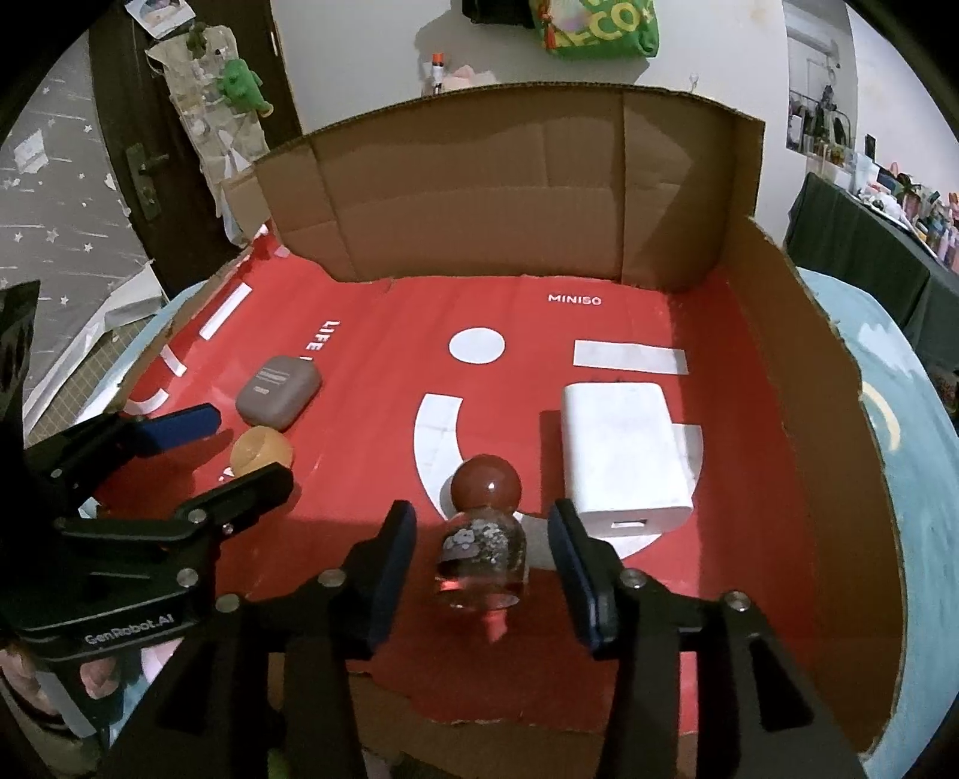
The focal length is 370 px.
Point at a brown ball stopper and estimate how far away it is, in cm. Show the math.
Location: (484, 480)
Endpoints: (451, 482), (520, 484)
Size in the image = sqrt((520 - 451)**2 + (484 - 482)**2) = 69 px
True size ~ 2.5 cm
Distance = focal length * true size / size in the image = 370 * 2.5 / 69 = 13.4 cm
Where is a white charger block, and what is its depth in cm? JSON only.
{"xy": [627, 485], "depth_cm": 11.6}
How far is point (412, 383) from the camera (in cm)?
19.7
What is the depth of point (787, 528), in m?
0.094
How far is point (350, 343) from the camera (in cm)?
23.2
